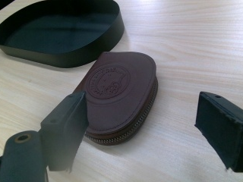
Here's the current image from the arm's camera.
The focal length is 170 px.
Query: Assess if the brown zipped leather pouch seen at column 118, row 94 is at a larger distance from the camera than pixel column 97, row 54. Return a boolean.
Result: False
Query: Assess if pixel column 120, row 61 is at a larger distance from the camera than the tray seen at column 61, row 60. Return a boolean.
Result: False
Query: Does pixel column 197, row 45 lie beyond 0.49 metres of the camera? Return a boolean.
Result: False
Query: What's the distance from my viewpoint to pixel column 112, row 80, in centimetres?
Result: Approximately 17.7 centimetres
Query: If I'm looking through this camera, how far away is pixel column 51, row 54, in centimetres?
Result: Approximately 23.8 centimetres
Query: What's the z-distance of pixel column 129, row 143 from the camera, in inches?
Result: Approximately 6.3 inches
